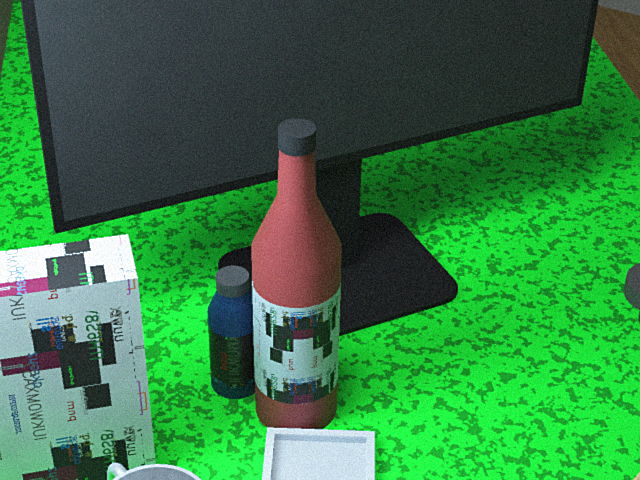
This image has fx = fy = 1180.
width of the bottle at (x=231, y=334) in scene	41 millimetres
